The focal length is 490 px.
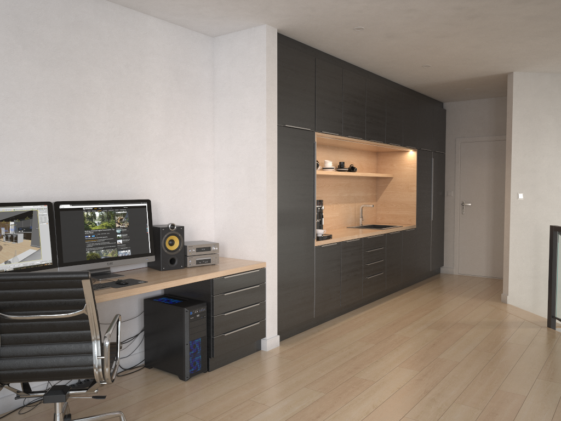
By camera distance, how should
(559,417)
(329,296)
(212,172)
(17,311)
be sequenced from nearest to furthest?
(17,311) → (559,417) → (212,172) → (329,296)

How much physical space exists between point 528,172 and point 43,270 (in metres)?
5.19

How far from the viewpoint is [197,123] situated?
4194 mm

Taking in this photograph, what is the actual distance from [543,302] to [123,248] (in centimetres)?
493

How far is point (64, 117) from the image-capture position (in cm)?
323

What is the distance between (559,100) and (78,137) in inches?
208

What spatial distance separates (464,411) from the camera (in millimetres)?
2982

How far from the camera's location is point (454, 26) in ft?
13.2

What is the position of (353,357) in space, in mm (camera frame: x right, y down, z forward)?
(592, 1187, 3934)

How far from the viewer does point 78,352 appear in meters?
2.34

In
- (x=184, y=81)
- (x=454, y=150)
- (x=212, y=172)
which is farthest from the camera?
(x=454, y=150)

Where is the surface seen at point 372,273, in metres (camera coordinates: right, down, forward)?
(1.07, 0.73, 5.68)

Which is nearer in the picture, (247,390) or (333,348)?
(247,390)

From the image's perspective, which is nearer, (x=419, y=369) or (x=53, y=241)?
(x=53, y=241)

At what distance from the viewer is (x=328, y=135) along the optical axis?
4807 mm

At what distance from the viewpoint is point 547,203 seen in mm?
5737

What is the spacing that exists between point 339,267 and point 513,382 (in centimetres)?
202

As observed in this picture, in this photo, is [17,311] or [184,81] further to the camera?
[184,81]

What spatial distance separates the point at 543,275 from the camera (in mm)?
5775

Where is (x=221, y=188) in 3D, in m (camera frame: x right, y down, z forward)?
(-0.53, -0.20, 4.33)

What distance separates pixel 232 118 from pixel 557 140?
13.0 ft

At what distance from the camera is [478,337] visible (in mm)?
4433

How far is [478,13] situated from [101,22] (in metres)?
2.80
